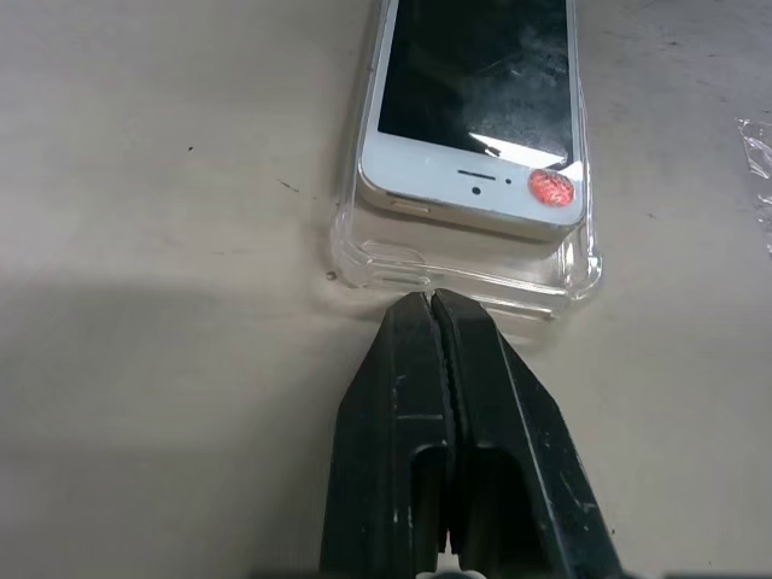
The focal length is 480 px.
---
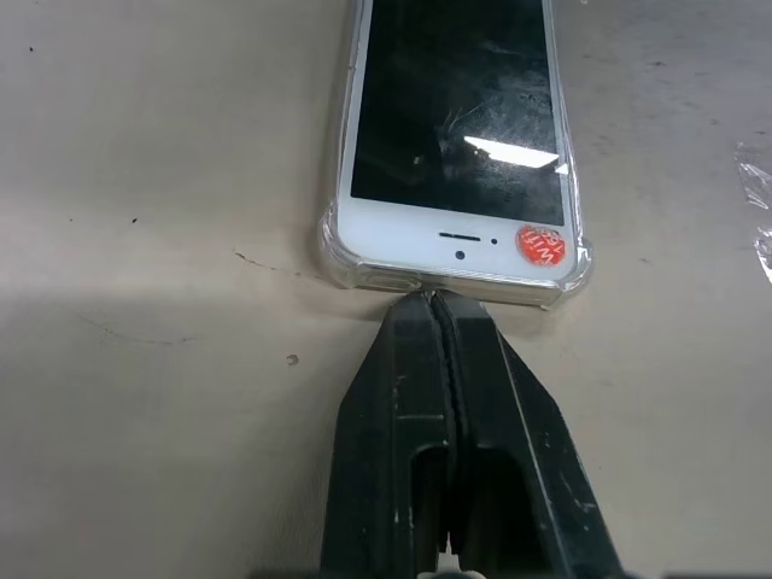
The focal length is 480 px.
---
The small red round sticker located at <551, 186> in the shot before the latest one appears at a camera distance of 0.11 m.
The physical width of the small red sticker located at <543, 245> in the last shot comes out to 0.01 m.
